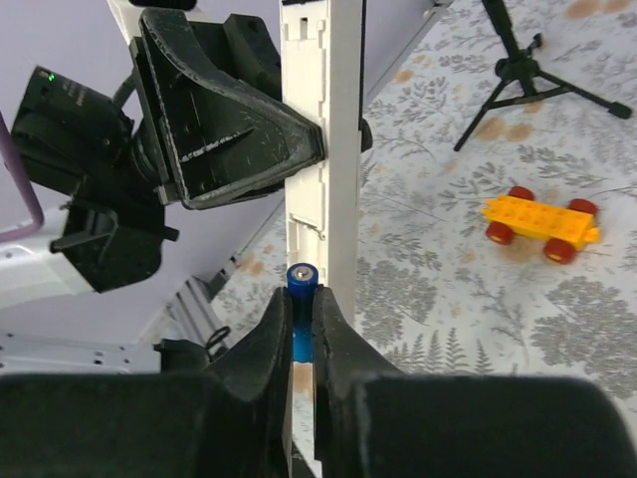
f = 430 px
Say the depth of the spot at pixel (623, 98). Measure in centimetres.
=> approximately 48 cm
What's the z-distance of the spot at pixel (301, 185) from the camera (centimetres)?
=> approximately 19 cm
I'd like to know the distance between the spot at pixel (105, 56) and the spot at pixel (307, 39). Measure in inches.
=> approximately 22 in
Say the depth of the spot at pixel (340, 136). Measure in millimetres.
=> approximately 174 mm
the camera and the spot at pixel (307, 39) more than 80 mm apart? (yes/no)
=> yes
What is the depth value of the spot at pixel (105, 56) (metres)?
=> approximately 0.60 m
